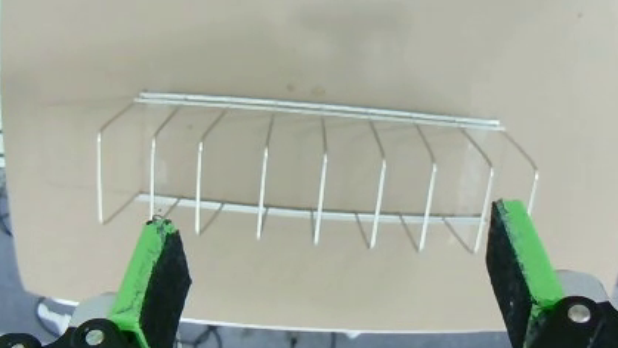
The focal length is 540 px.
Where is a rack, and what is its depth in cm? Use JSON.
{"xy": [268, 160], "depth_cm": 43.4}
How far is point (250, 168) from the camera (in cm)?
43.4
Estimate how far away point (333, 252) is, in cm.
44.7
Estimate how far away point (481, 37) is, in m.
0.425
